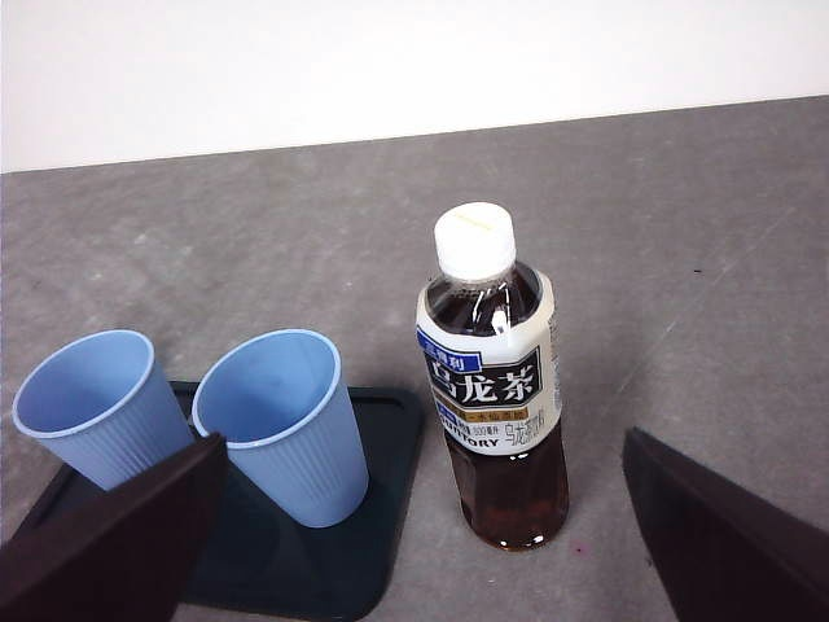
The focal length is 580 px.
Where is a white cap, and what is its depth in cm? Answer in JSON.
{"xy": [473, 233], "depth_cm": 21.6}
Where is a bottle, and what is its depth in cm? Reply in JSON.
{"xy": [487, 331], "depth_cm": 22.4}
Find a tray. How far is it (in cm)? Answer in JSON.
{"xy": [268, 564], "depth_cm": 35.0}
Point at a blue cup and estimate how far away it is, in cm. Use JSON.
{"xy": [68, 414], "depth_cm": 36.8}
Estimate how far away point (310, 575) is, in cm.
34.0
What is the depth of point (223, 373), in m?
0.34
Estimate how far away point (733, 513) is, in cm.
8.6
